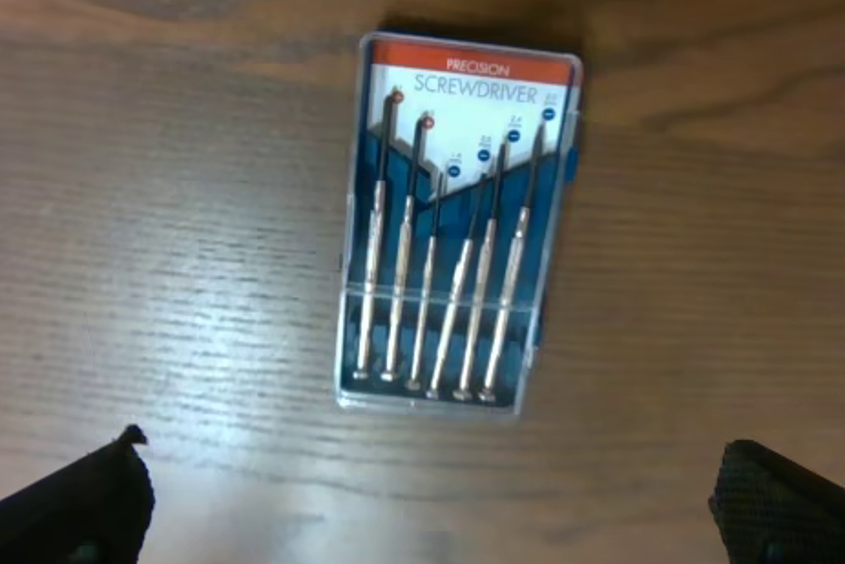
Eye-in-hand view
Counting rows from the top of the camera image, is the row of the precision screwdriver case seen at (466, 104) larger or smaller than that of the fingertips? The row number is smaller for the precision screwdriver case seen at (466, 104).
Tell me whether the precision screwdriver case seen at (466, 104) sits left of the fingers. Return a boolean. false
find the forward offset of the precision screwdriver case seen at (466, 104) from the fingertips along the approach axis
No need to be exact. Estimated 0.13 meters.
